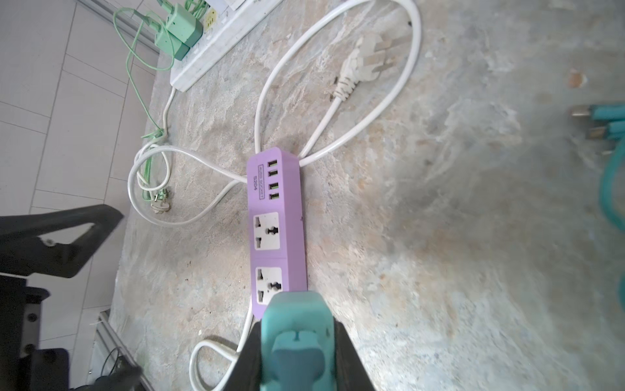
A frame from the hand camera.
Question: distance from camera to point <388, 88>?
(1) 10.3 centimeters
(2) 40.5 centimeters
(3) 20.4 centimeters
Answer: 3

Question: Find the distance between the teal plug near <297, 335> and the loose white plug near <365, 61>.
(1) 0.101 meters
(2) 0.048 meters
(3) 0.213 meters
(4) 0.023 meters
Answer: 3

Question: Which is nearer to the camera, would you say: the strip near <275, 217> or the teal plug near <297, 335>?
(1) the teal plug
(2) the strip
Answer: 1

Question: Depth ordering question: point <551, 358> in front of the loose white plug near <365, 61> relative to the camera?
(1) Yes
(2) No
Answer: 1

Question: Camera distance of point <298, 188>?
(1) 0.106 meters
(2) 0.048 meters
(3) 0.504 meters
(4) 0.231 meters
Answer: 4

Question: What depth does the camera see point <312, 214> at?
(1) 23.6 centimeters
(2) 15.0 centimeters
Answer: 1

